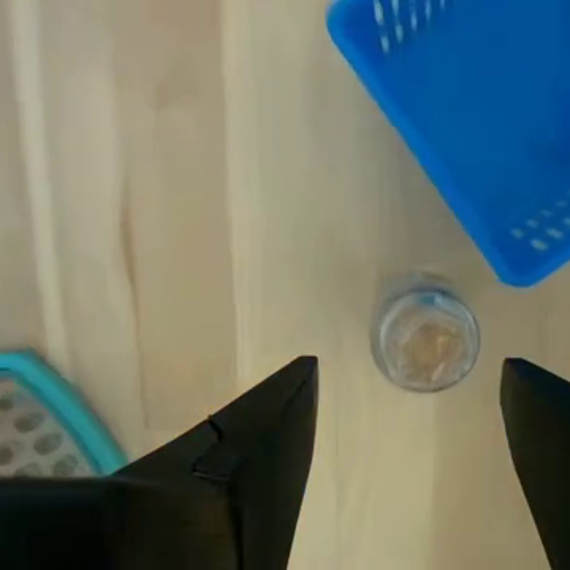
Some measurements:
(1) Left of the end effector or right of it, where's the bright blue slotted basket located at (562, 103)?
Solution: Right.
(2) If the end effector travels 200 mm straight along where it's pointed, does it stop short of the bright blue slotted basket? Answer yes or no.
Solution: No.
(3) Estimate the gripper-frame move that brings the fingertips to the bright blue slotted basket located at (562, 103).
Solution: 75 mm to the right, 56 mm up, 136 mm forward.
